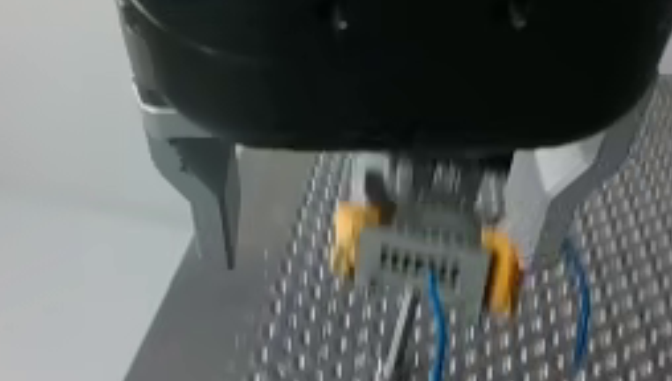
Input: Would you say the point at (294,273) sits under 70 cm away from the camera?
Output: yes
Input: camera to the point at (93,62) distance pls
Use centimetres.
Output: 147 cm, roughly.
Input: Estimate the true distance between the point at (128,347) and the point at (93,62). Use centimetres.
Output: Roughly 52 cm.
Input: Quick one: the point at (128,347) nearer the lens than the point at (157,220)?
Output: yes
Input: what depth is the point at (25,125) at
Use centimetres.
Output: Roughly 156 cm from the viewpoint.
